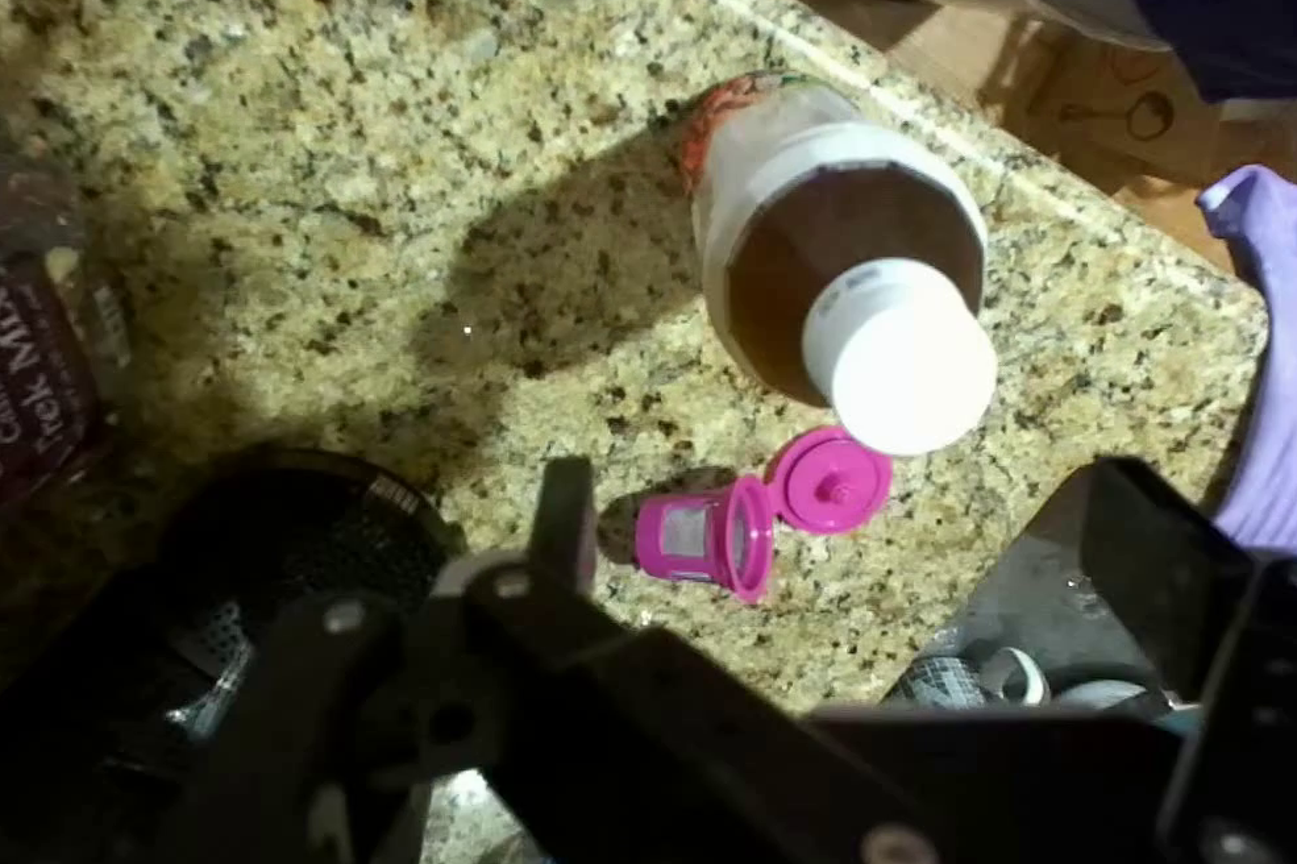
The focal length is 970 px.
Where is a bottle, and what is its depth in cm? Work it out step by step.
Position in the image: (834, 211)
Endpoints: (764, 383), (916, 142)
Span in the image = √((916 − 764)² + (383 − 142)²) = 285 px
True span ≈ 6.2 cm
Distance = focal length × true span / span in the image = 970 × 6.2 / 285 = 21.1 cm
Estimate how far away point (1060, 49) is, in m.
1.12
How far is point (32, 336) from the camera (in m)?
0.31
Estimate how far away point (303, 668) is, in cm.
10.0
